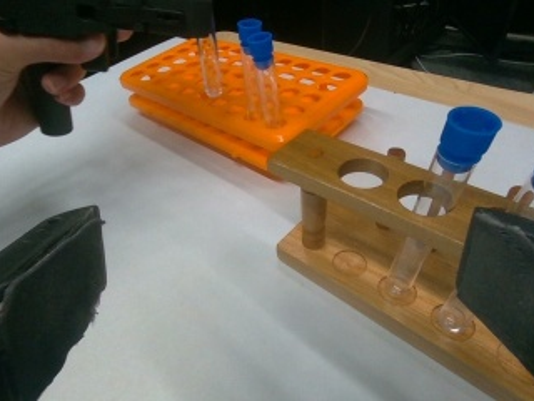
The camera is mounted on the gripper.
(1) Depth reading at the test tube located at (259, 39) (inches)? Roughly is fine. Answer in a sentence.
Solution: That's 9 inches.
(2) Could you work out the distance between the blue cap located at (473, 124) and the test tube located at (259, 39) (inches)? Roughly is fine. Tell me briefly.
Solution: Somewhere around 6 inches.
(3) ok so the orange plastic rack located at (321, 87) and the blue cap located at (473, 124), which one is further away from the camera in this shot
Tell me briefly.
Solution: the orange plastic rack
